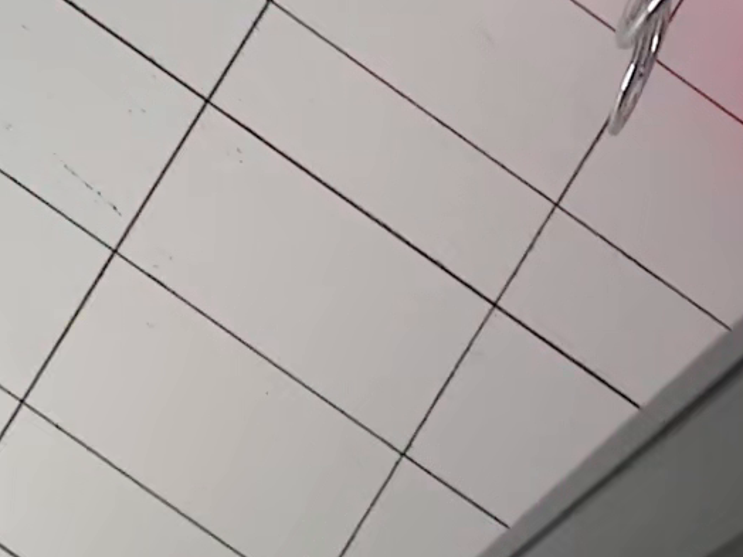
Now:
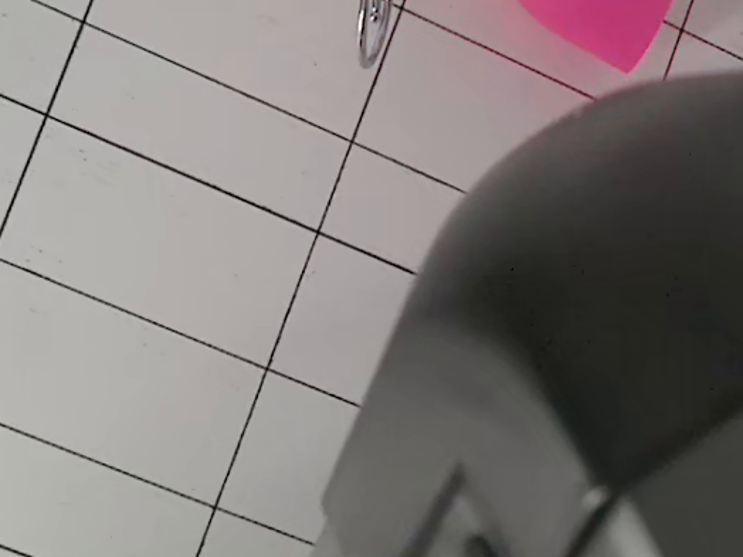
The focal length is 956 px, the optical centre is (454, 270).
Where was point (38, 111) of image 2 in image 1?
[200, 94]
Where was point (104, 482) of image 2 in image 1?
[190, 542]
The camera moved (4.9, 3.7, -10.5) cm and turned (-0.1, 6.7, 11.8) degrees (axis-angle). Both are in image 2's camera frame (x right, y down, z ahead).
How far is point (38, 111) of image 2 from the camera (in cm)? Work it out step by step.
Match in image 1: (200, 94)
Lens distortion: small, but non-square pixels can throw off triangulation
Estimated depth ≈ 54.1 cm
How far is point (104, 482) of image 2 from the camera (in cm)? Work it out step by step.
Match in image 1: (190, 542)
Lens distortion: small, but non-square pixels can throw off triangulation
Estimated depth ≈ 55.3 cm
